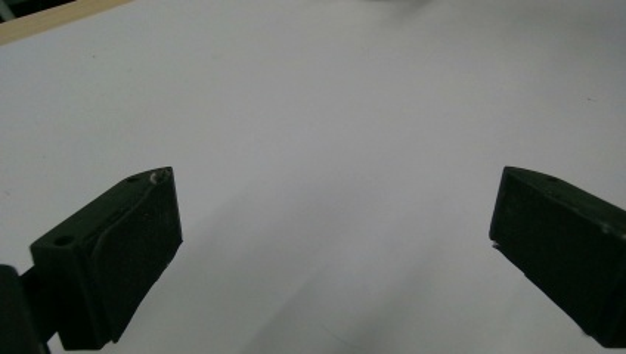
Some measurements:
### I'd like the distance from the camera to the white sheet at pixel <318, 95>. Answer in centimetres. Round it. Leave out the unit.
22

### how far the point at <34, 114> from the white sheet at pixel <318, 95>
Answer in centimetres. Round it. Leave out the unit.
18

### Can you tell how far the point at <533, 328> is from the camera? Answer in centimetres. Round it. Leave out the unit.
13

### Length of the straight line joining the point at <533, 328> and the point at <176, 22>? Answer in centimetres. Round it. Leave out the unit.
33

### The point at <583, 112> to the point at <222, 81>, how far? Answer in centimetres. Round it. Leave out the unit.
25

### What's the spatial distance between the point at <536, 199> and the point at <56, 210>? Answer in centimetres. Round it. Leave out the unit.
20

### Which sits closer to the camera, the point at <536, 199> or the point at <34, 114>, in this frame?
point at <536, 199>

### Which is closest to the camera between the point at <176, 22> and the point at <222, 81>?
point at <222, 81>

